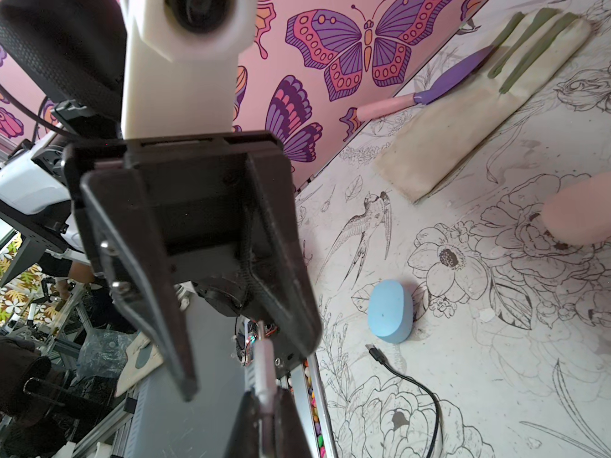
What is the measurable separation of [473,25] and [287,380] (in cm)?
56.6

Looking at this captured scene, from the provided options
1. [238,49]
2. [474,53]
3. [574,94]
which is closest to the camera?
[238,49]

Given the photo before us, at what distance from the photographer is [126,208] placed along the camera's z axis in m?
0.103

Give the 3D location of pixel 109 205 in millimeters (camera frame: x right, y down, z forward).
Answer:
(-70, -8, 101)

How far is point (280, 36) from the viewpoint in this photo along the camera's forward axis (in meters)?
0.565

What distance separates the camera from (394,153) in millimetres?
474

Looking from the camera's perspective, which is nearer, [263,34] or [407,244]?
[407,244]

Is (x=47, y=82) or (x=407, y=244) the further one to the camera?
(x=407, y=244)

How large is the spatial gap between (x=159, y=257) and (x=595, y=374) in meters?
0.278

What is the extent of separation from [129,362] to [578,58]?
0.974 m

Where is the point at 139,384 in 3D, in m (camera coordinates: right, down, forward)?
(-0.416, 0.362, 0.713)

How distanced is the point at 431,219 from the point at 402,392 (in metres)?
0.180

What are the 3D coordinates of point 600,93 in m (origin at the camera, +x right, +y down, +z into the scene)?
(0.267, -0.116, 0.324)

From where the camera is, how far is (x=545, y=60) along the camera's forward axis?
0.374 m

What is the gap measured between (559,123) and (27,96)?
2.690ft

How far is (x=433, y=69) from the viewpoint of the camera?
533mm

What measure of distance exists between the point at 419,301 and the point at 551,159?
0.172m

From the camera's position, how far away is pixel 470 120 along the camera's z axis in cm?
40.6

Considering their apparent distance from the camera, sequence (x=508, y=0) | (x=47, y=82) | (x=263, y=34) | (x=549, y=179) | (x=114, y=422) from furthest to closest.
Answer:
(x=114, y=422) → (x=263, y=34) → (x=508, y=0) → (x=549, y=179) → (x=47, y=82)

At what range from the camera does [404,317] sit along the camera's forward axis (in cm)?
31.2

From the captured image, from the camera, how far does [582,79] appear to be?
0.344 metres

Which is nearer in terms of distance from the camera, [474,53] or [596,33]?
[596,33]

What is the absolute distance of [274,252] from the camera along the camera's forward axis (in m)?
0.126
